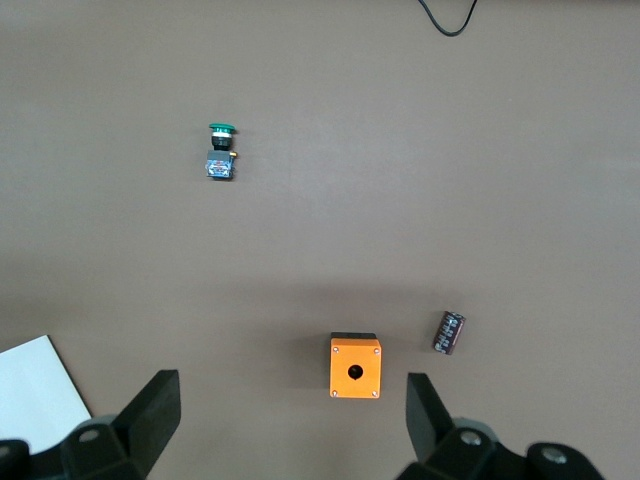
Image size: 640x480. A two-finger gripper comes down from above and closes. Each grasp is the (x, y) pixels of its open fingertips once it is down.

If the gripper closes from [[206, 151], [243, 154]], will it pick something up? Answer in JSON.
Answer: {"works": true}

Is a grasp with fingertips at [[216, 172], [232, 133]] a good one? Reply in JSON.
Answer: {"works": false, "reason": "too_narrow"}

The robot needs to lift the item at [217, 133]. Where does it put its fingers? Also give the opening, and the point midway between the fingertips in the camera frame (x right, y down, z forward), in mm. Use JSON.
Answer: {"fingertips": [[204, 154], [245, 152]], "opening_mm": 63, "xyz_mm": [-149, -135, 588]}

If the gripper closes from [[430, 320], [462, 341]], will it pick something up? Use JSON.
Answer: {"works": true}

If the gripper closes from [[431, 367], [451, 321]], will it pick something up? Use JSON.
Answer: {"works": false, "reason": "finger_hits_object"}

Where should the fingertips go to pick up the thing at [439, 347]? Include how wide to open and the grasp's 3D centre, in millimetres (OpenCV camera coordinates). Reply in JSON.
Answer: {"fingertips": [[440, 354], [457, 307]], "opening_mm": 80, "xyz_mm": [200, 142, 609]}

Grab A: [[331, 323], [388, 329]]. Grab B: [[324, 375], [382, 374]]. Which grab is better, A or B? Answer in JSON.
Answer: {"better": "B", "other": "misses"}

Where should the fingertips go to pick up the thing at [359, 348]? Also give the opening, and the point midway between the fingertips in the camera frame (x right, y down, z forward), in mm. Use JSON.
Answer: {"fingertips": [[323, 363], [382, 363]], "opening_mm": 90, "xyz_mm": [47, 187, 591]}

